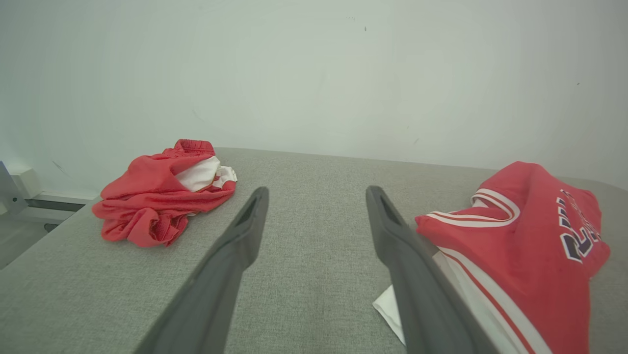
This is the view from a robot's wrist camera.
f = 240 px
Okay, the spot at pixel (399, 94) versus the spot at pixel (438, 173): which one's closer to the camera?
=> The spot at pixel (438, 173), I think.
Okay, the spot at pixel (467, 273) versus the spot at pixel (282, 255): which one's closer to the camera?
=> The spot at pixel (467, 273), I think.
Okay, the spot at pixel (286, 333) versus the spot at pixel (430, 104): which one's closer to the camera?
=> The spot at pixel (286, 333), I think.
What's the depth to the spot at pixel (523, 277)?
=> Close to 7.3 inches.
